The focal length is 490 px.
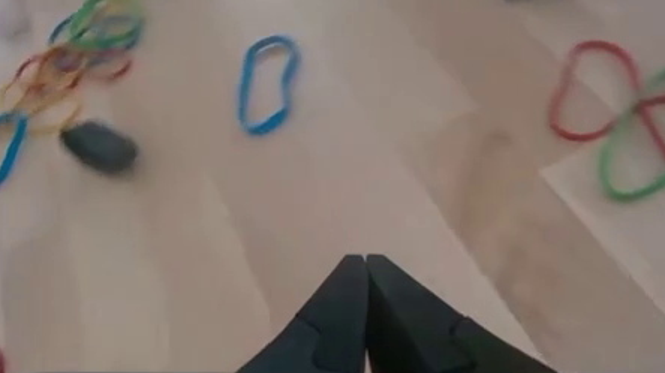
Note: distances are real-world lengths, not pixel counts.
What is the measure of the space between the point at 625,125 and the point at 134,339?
255 mm

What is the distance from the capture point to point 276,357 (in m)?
0.063

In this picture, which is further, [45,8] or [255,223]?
[45,8]

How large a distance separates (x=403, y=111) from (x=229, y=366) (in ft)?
0.510

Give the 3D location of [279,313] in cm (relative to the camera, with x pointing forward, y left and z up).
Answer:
(22.3, 2.5, -5.9)

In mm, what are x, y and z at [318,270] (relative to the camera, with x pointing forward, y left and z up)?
(230, 7, -40)

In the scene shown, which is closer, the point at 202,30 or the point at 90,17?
the point at 202,30

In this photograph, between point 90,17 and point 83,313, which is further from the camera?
point 90,17

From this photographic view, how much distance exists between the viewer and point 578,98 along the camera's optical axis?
0.796 ft

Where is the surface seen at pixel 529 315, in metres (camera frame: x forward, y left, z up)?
(0.198, -0.080, -0.052)

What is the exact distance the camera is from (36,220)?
0.954 feet

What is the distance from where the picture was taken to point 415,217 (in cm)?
23.2

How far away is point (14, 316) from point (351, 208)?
0.195 metres

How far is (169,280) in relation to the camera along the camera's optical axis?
246 mm

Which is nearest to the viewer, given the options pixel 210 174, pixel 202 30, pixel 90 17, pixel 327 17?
pixel 210 174

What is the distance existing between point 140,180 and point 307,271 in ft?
0.409

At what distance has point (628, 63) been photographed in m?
0.245

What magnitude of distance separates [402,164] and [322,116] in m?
0.057

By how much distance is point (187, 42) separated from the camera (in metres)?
0.340

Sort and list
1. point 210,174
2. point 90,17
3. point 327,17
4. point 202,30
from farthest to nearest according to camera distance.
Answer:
point 90,17, point 202,30, point 327,17, point 210,174

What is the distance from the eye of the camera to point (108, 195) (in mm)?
287

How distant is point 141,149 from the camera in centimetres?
29.9

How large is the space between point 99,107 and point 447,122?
23.1cm
